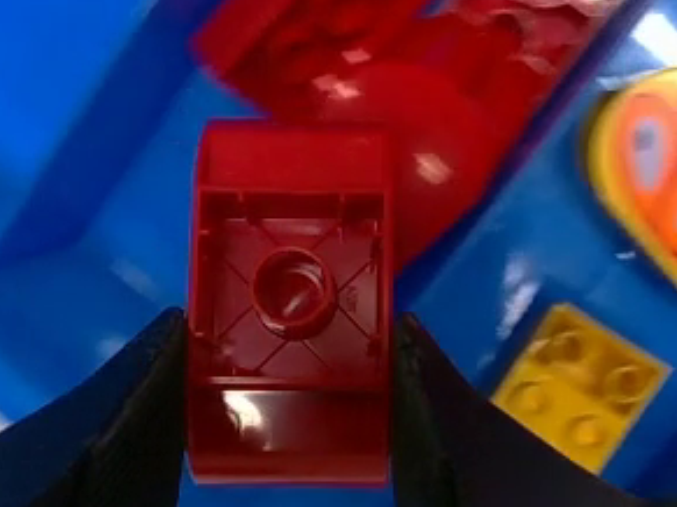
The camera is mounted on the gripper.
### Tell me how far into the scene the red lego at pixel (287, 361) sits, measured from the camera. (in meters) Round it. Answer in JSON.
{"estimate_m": 0.14}

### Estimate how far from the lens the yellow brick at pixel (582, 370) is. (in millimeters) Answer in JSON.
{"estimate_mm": 225}

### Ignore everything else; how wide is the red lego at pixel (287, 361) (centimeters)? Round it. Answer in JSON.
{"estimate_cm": 3}

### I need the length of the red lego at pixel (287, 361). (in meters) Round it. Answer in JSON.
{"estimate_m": 0.06}

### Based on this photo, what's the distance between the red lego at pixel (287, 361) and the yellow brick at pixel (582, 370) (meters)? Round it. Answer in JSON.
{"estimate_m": 0.11}

